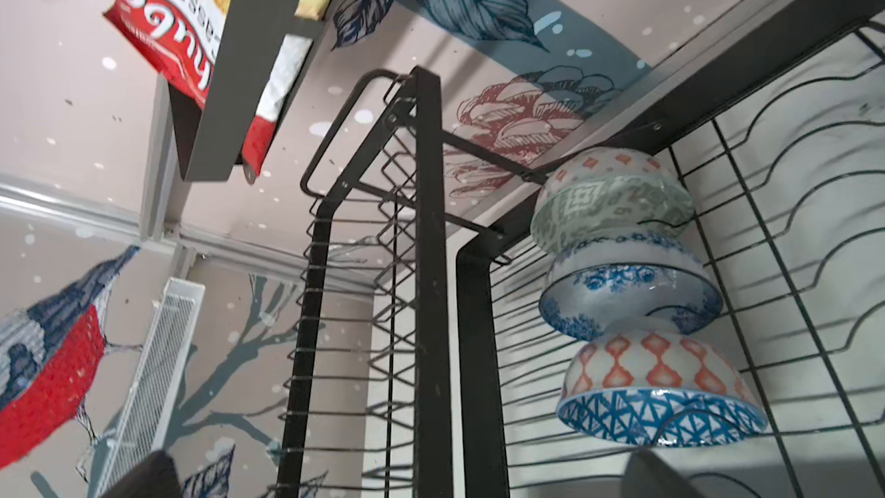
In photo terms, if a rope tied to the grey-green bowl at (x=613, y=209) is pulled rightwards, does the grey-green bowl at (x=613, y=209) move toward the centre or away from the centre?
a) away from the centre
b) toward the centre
a) away from the centre
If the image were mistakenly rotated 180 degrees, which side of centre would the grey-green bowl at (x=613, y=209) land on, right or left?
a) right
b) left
b) left
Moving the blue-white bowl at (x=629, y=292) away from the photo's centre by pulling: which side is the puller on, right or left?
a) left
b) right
b) right
